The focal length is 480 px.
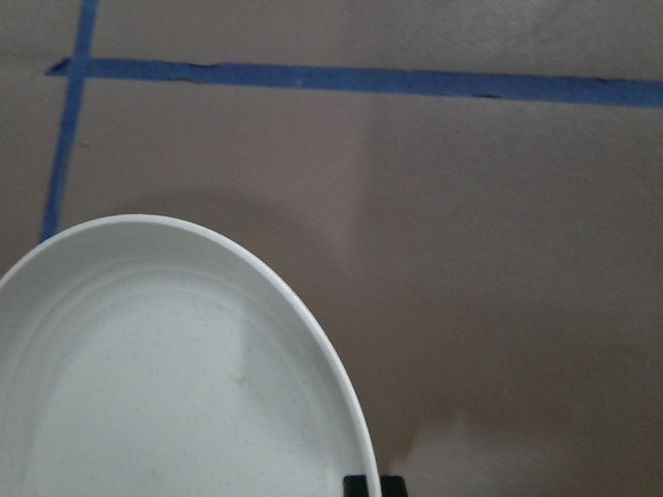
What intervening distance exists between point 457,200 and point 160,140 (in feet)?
0.442

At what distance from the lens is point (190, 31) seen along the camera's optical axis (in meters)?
0.218

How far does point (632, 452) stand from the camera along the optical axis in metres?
0.167

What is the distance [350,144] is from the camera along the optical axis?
197 millimetres

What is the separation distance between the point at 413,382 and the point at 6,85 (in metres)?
0.245

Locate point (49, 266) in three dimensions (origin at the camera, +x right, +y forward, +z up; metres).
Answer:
(-0.117, 0.198, -0.008)

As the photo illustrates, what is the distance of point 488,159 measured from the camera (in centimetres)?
18.5

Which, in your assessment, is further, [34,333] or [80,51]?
[80,51]

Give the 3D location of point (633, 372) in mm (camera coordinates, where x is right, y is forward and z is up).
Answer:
(106, 168, -44)

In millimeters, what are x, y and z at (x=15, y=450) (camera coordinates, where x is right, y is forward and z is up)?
(-145, 217, -93)

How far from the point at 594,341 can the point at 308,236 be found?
0.374 ft

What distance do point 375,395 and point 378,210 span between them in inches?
2.87

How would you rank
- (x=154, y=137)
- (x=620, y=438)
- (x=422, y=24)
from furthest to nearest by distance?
1. (x=154, y=137)
2. (x=422, y=24)
3. (x=620, y=438)

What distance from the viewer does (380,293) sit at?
190 millimetres

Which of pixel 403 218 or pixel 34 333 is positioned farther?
pixel 34 333

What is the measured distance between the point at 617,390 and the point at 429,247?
0.083 m

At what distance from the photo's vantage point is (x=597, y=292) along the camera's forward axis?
0.567 ft

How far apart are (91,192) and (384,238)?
141 mm

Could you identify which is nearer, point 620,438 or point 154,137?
point 620,438

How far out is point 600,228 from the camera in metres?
0.174

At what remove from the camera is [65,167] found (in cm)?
23.1

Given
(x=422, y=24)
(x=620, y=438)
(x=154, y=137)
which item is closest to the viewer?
(x=620, y=438)

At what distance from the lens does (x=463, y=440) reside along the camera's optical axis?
180 millimetres
